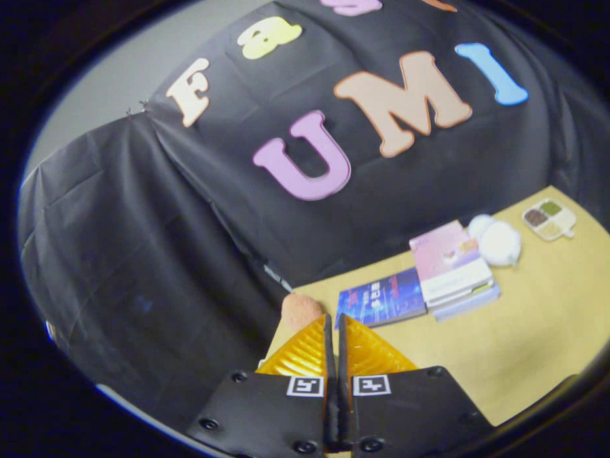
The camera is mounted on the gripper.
1 m: is the black cloth wall located at (175, 253) farther than that from the camera?
a: Yes
b: No
b
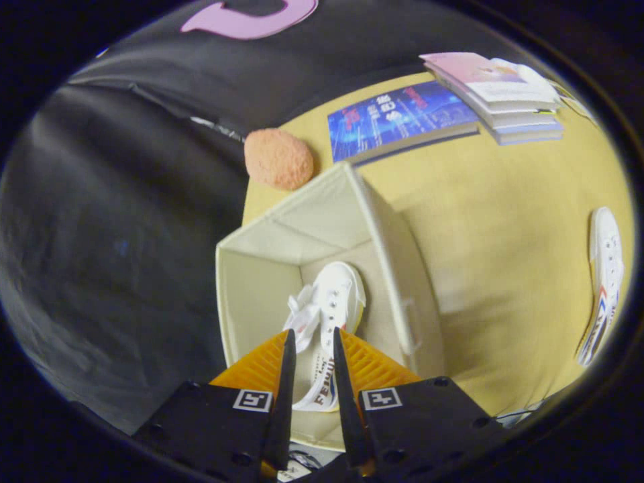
0.2 m: is the white shoe located at (330, 305) farther than that from the camera?
a: Yes
b: No
a
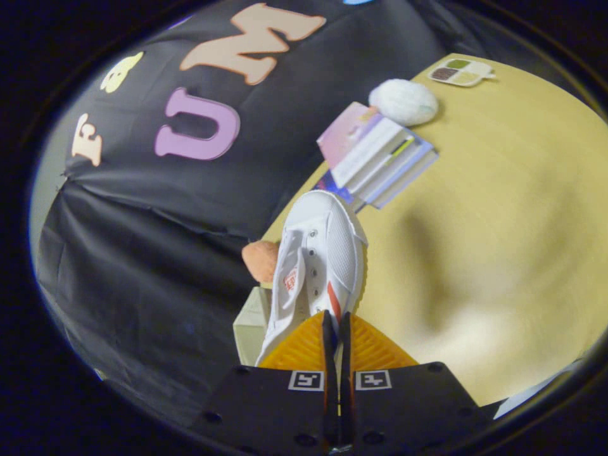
0.33 m: is the yellow counter located at (517, 240) farther than that from the camera?
a: No
b: Yes
a
